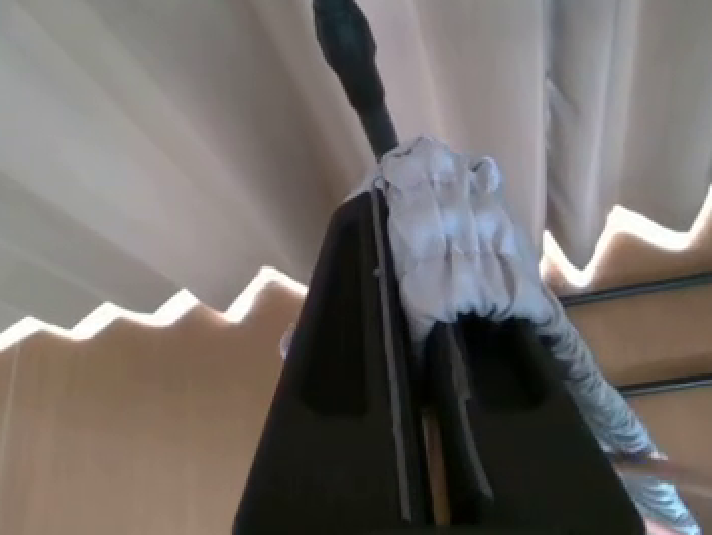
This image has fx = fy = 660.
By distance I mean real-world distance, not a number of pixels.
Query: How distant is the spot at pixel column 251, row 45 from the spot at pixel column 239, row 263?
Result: 53.7 centimetres.
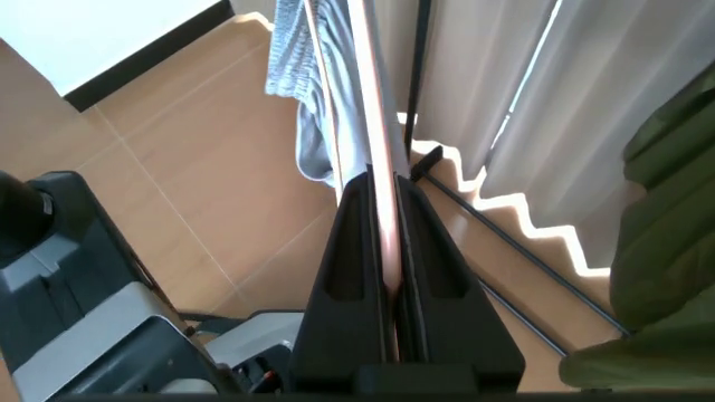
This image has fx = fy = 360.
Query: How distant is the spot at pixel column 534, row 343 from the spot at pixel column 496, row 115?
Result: 62.6 centimetres.
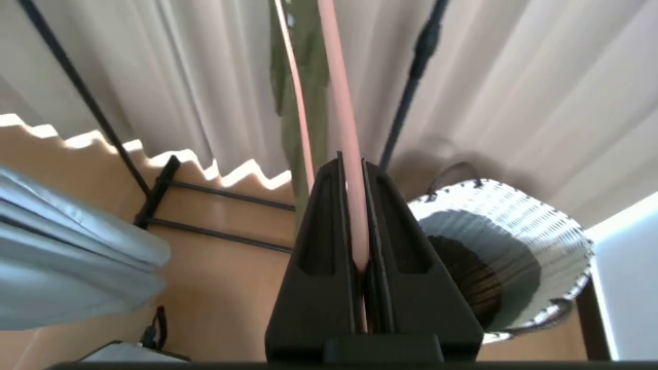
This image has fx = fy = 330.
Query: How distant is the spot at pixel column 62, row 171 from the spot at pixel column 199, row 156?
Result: 50.0 centimetres.
